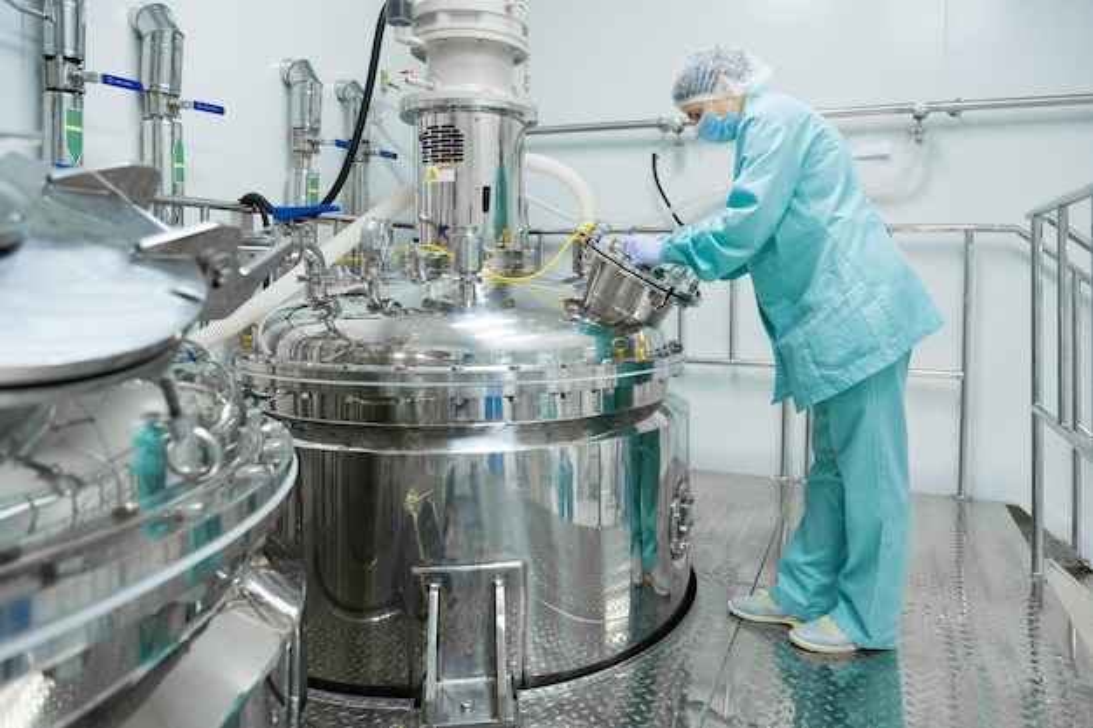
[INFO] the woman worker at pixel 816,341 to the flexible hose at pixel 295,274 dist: 1.47 metres
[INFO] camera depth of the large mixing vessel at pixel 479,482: 2.53 metres
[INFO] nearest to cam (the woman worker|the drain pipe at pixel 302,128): the woman worker
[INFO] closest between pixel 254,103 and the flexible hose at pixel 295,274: the flexible hose at pixel 295,274
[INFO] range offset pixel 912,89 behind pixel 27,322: 2.96 metres
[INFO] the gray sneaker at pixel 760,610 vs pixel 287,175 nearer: the gray sneaker at pixel 760,610
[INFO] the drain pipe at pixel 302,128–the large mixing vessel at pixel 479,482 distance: 1.88 metres
